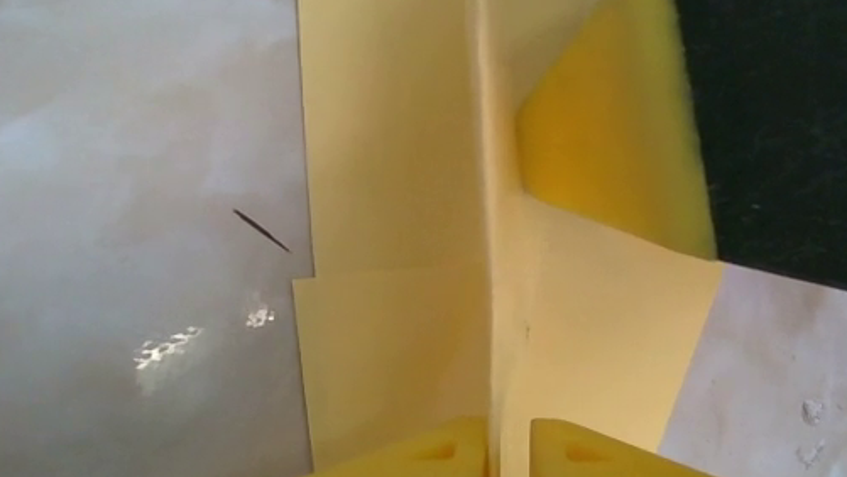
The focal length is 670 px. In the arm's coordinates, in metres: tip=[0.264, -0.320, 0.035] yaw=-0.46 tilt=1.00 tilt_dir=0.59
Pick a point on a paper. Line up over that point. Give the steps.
Paper: pixel (460, 298)
Spot straight below the gripper: (435, 450)
Error right in the picture ≈ 0.003 m
Error up in the picture ≈ 0.025 m
Picture right, in the arm's axes = (cos(yaw), sin(yaw)) = (cos(-0.46), sin(-0.46)) = (0.896, -0.444)
Picture up, in the arm's axes = (-sin(yaw), cos(yaw)) = (0.444, 0.896)
Move = error right · picture right + error up · picture up = 0.003 · (0.896, -0.444) + 0.025 · (0.444, 0.896) = (0.014, 0.021) m
Target = tip + move = (0.264, -0.320) + (0.014, 0.021) = (0.278, -0.299) m
Distance to move = √(0.014² + 0.021²) = 0.025 m
Already lined up (within 0.02 m)? 0.025 ≥ 0.02, so no
